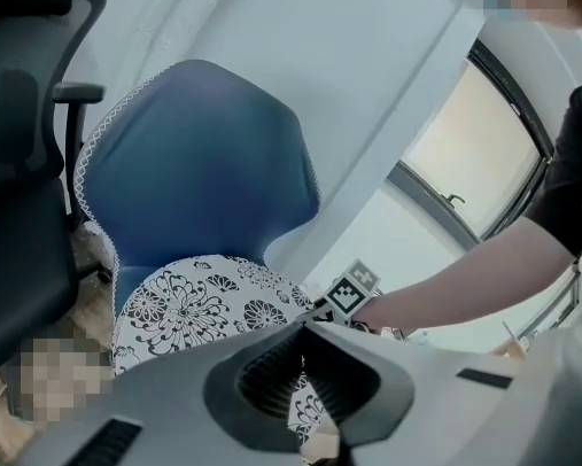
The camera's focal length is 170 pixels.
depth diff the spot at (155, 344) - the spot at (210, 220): -13.0 cm
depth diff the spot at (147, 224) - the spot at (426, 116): -9.5 cm
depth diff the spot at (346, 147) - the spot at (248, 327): 14.9 cm
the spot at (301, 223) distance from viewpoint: 44.9 cm
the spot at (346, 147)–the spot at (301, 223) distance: 25.8 cm
